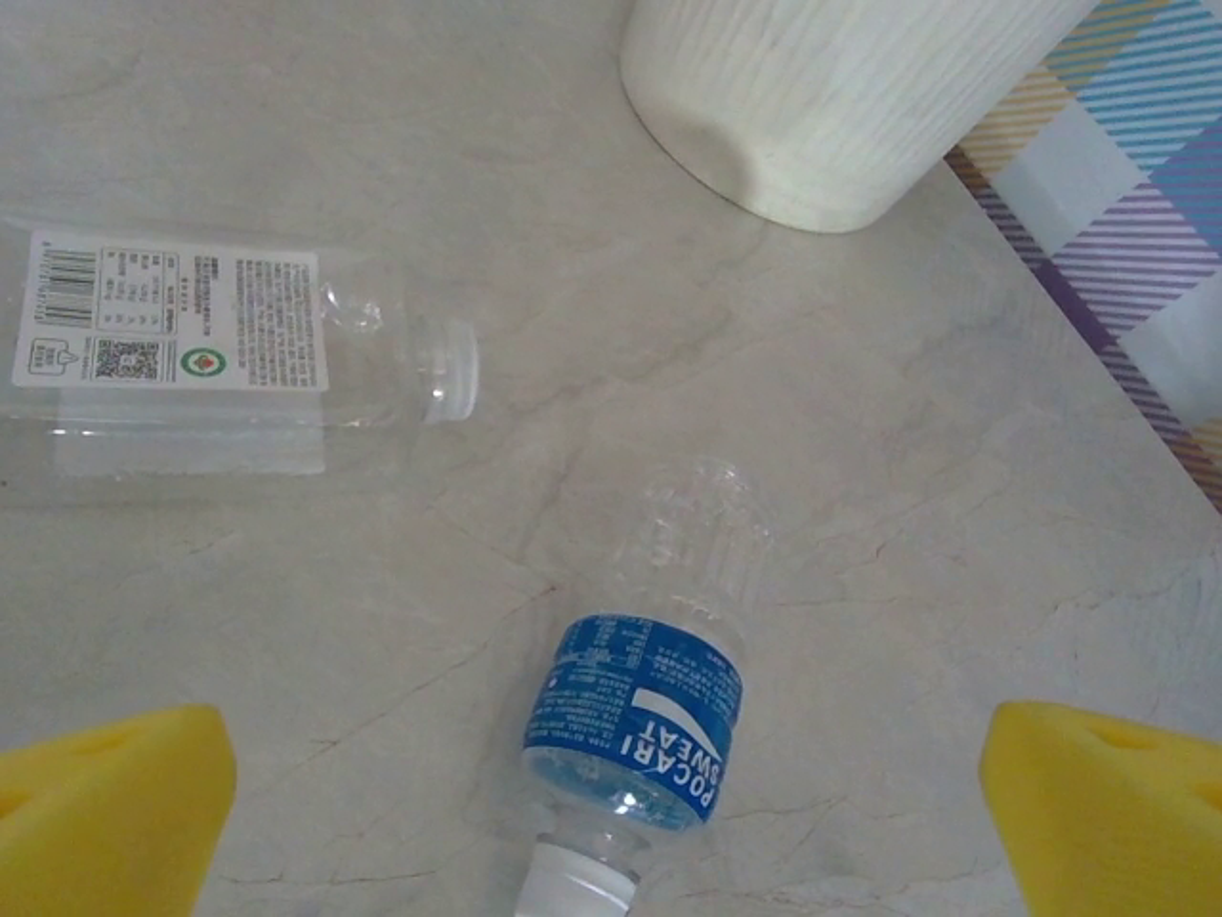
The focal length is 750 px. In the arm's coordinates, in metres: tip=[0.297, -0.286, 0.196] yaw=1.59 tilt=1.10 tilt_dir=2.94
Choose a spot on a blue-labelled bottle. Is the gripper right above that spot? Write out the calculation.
Blue-labelled bottle: pixel (631, 730)
Going straight down, the gripper lands at: (383, 877)
Error right in the picture ≈ 0.055 m
Error up in the picture ≈ 0.033 m
Picture right, in the arm's axes = (cos(yaw), sin(yaw)) = (cos(1.59), sin(1.59)) = (-0.019, 1.000)
Picture up, in the arm's axes = (-sin(yaw), cos(yaw)) = (-1.000, -0.019)
Move = error right * picture right + error up * picture up = 0.055 * (-0.019, 1.000) + 0.033 * (-1.000, -0.019) = (-0.034, 0.054) m
Goal = tip + move = (0.297, -0.286) + (-0.034, 0.054) = (0.263, -0.232) m
Length of the move = sqrt((-0.034)^2 + 0.054^2) = 0.064 m
Lined up (within 0.02 m)? 0.064 >= 0.02, so no
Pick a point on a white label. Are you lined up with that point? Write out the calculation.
White label: pixel (121, 314)
Going straight down, the gripper lands at: (383, 877)
Error right in the picture ≈ -0.111 m
Error up in the picture ≈ 0.146 m
Picture right, in the arm's axes = (cos(yaw), sin(yaw)) = (cos(1.59), sin(1.59)) = (-0.019, 1.000)
Picture up, in the arm's axes = (-sin(yaw), cos(yaw)) = (-1.000, -0.019)
Move = error right * picture right + error up * picture up = -0.111 * (-0.019, 1.000) + 0.146 * (-1.000, -0.019) = (-0.144, -0.114) m
Goal = tip + move = (0.297, -0.286) + (-0.144, -0.114) = (0.153, -0.400) m
Length of the move = sqrt((-0.144)^2 + (-0.114)^2) = 0.184 m
Lined up (within 0.02 m)? 0.184 >= 0.02, so no
